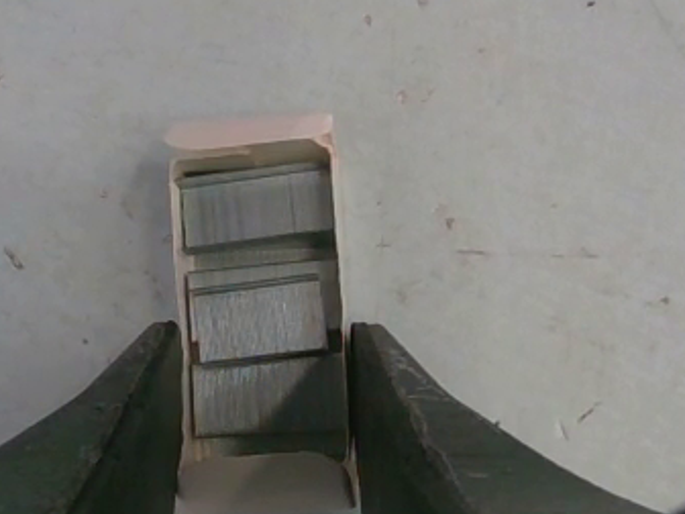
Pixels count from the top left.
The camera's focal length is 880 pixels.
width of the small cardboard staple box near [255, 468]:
28mm.
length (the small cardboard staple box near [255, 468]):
66mm.
